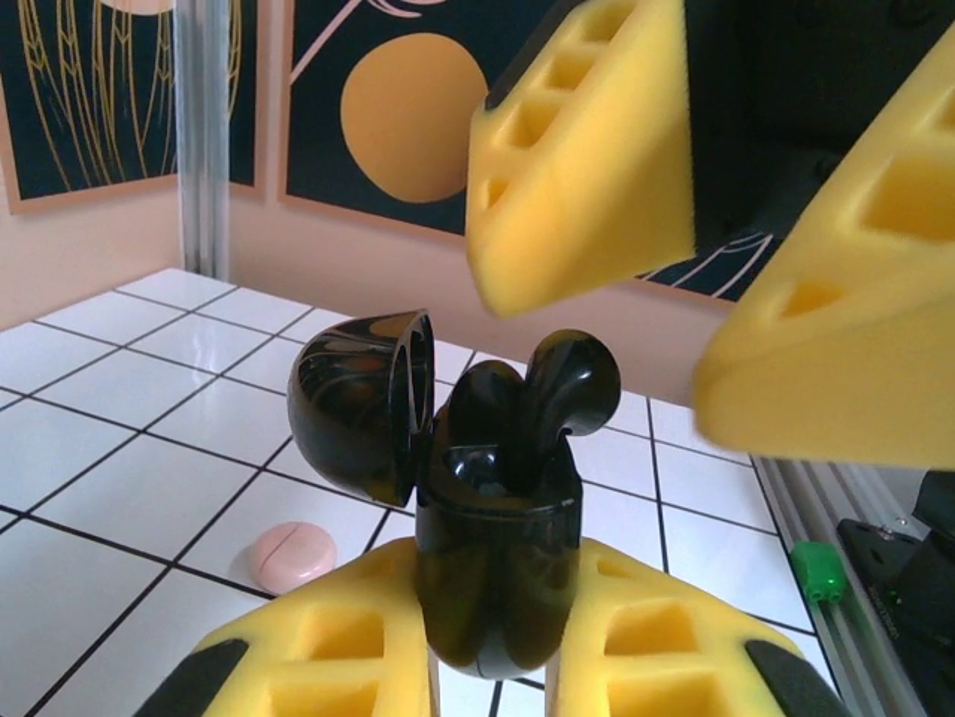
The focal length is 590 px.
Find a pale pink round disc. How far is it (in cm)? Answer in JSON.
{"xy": [299, 554], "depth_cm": 34.4}
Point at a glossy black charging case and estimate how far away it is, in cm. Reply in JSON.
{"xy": [496, 554], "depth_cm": 7.0}
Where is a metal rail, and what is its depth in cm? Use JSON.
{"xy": [813, 525], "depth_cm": 51.0}
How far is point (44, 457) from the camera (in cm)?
40.1
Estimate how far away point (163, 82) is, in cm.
64.7
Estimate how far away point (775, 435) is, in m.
0.07
